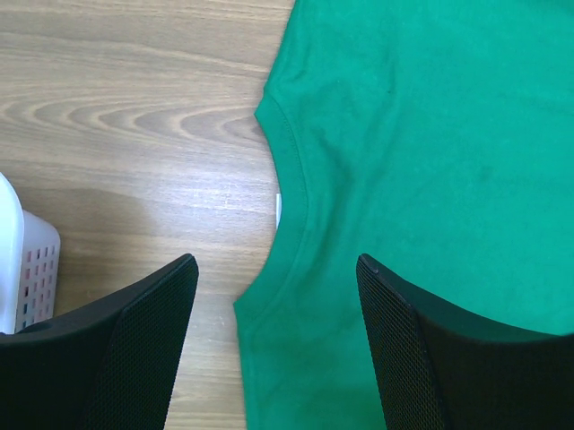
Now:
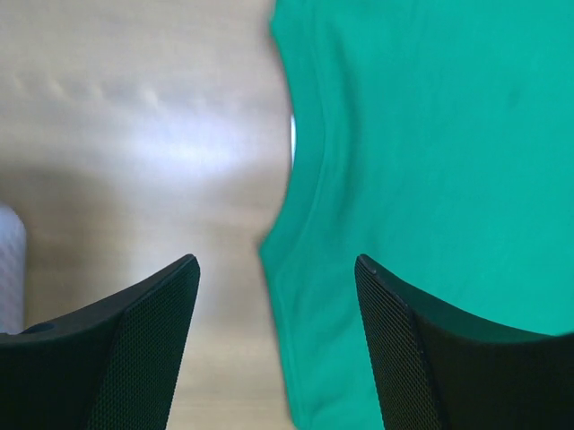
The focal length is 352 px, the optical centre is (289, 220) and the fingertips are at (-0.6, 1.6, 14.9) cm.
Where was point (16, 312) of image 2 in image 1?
[45, 314]
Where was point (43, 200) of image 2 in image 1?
[79, 218]
